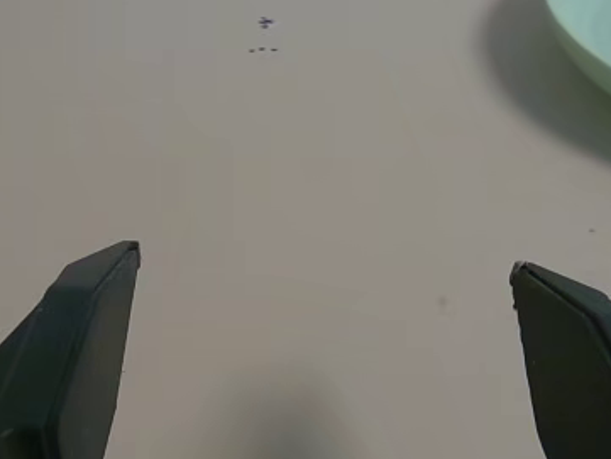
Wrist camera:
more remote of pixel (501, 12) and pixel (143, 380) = Pixel (501, 12).
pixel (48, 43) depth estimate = 367 millimeters.
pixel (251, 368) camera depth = 196 millimeters.
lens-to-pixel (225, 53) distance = 328 millimeters.
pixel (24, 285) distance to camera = 234 millimeters.
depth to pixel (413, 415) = 179 millimeters.
